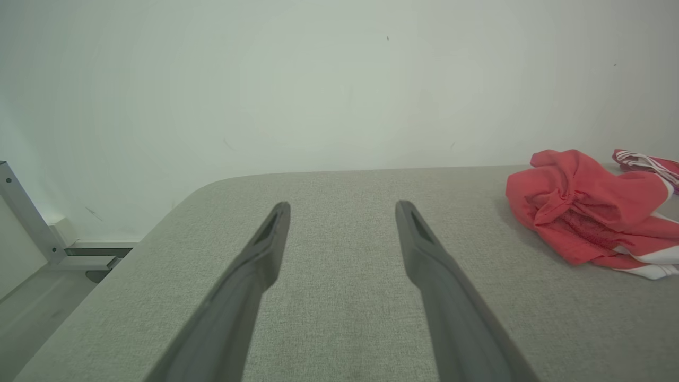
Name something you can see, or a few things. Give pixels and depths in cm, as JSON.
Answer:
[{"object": "garment", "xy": [589, 213], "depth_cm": 25.9}]

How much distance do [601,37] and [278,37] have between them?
2.464 feet

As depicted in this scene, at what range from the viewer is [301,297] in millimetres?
254

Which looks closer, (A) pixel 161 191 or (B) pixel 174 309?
(B) pixel 174 309

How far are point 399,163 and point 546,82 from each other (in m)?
0.399

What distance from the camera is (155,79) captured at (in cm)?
59.5

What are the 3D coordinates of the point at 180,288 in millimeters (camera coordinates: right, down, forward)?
(-173, 93, 277)

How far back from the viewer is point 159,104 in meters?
0.622

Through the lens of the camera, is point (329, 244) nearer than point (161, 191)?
Yes

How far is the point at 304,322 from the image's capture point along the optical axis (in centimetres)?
23.3

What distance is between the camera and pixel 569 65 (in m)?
0.593

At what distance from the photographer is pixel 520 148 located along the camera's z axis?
2.249 feet

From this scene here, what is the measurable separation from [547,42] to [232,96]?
0.746 meters

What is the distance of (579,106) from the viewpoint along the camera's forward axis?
2.085 feet

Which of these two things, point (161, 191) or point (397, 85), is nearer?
point (397, 85)

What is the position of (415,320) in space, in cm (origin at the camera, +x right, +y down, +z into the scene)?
(6.8, 10.5, 22.9)

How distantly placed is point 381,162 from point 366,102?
16.0 cm

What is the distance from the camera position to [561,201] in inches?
10.54
